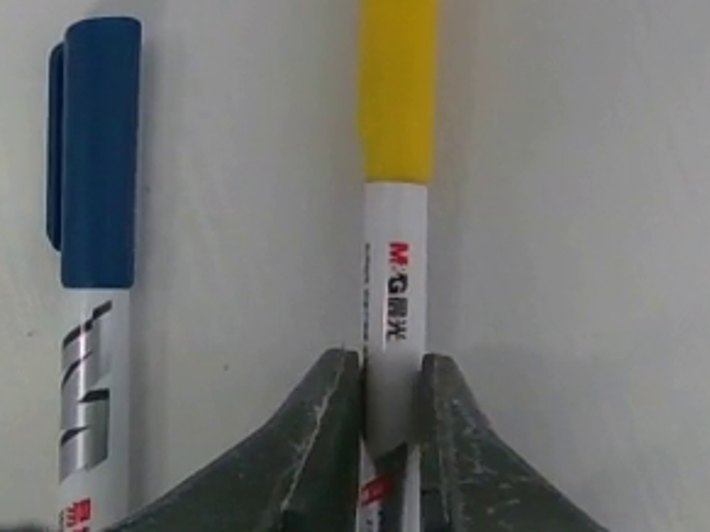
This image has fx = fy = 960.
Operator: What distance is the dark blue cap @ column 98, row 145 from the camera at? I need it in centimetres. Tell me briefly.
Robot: From the lens, the dark blue cap @ column 98, row 145 is about 15.0 centimetres away.
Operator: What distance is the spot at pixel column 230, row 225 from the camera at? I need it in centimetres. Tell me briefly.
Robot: From the lens, the spot at pixel column 230, row 225 is about 15.8 centimetres away.
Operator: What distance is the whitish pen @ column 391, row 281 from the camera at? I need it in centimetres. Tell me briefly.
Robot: From the lens, the whitish pen @ column 391, row 281 is about 14.9 centimetres away.
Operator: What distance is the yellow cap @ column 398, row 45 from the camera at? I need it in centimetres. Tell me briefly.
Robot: From the lens, the yellow cap @ column 398, row 45 is about 15.0 centimetres away.
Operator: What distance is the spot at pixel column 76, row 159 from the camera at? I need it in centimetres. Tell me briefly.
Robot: From the lens, the spot at pixel column 76, row 159 is about 14.9 centimetres away.
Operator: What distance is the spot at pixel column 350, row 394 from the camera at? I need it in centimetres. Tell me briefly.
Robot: From the lens, the spot at pixel column 350, row 394 is about 13.2 centimetres away.
